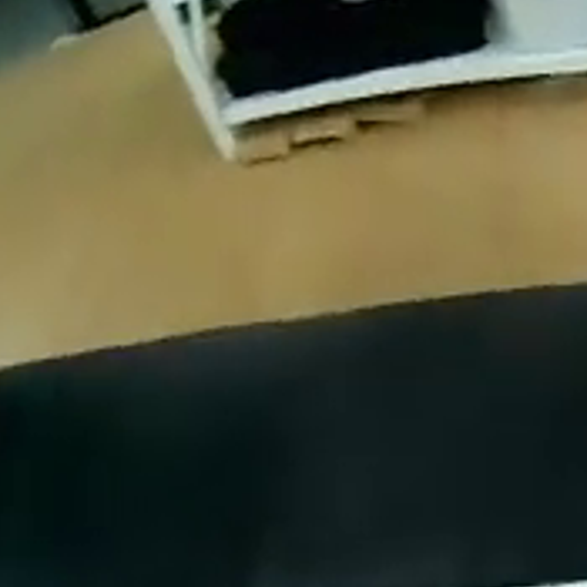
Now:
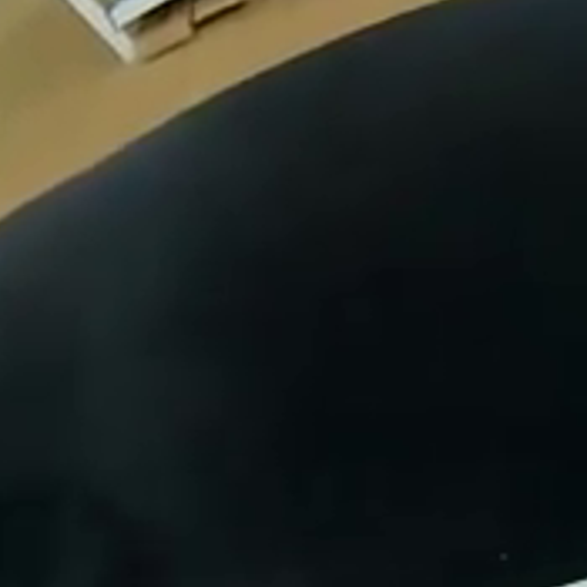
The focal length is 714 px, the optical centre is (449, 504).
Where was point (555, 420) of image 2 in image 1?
[546, 522]
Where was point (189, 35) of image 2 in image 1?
[286, 152]
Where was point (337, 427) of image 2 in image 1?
[446, 506]
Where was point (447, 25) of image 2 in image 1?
[532, 305]
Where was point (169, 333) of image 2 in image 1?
[358, 440]
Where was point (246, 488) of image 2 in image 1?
[395, 525]
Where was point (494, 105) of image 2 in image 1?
[548, 364]
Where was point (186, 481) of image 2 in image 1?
[361, 515]
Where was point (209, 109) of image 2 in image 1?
[389, 313]
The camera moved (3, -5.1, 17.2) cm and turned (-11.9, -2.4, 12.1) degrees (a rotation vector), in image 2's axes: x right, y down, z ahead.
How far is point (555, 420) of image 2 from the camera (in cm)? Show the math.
Same point in image 1: (546, 522)
Lens distortion: small
Without the rotation = (546, 522) rotated by (11.9, 2.4, -12.1) degrees = (564, 348)
Disparity in y = 348 − 420 = -72 px
Pixels from centre = 348 − 504 = -156 px
Depth = (focal length × move down − pixels from centre × move ahead) ÷ disparity = (714 × (-5.1) − (-156) × 17.2) ÷ (-72) = (-3641.4 − (-2683.2)) ÷ (-72) = -958.2 ÷ (-72) = 13.3 cm
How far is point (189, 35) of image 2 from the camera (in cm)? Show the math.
Same point in image 1: (286, 152)
Lens distortion: too large to triangulate
Depth by eye ≈ 138.3 cm
